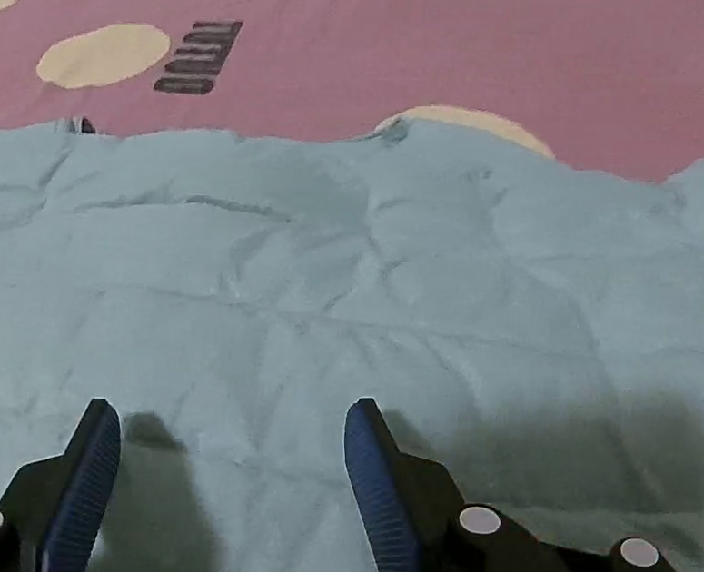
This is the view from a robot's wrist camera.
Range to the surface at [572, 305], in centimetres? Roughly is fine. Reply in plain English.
That's 17 centimetres.
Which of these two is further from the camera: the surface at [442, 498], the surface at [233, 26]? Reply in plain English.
I'd go with the surface at [233, 26].
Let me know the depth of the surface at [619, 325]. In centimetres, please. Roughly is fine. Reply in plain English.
Depth: 17 centimetres.
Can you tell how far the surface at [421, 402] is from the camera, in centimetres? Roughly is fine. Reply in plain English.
The depth is 15 centimetres.
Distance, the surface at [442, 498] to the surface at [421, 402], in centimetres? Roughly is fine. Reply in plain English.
Around 6 centimetres, point to point.
